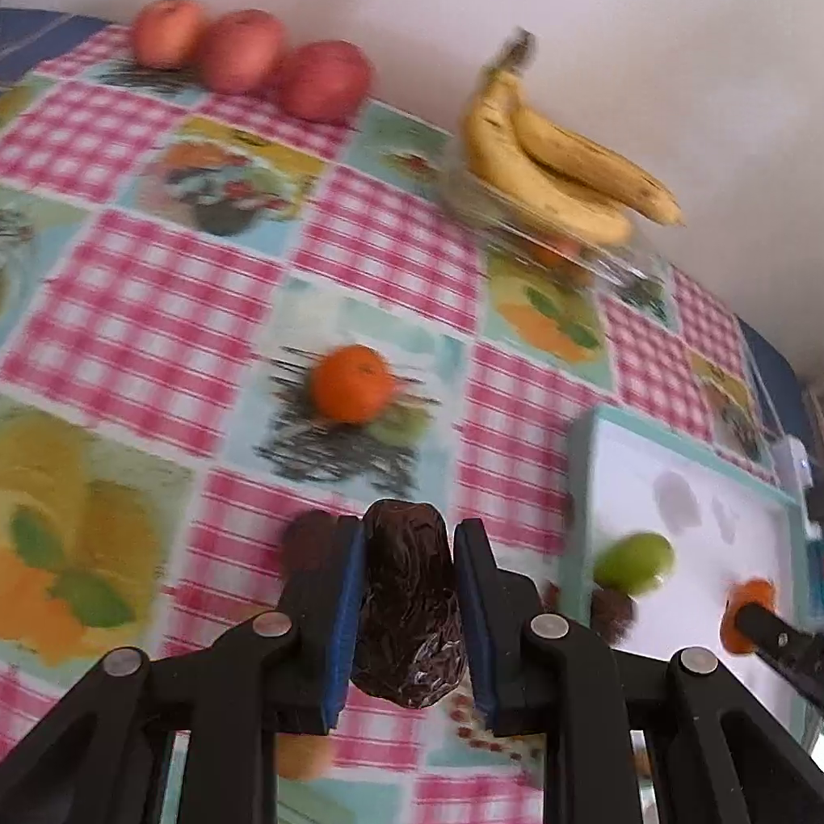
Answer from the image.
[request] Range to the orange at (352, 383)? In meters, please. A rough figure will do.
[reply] That's 0.23 m.
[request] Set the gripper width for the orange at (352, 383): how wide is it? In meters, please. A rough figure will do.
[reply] About 0.04 m, judging by the image.
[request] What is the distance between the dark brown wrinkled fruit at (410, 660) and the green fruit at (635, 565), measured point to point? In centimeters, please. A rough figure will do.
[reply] Somewhere around 20 cm.
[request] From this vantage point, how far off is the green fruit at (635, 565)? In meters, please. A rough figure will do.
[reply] 0.24 m, roughly.
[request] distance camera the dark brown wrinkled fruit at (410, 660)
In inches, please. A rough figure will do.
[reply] Its depth is about 4 in.
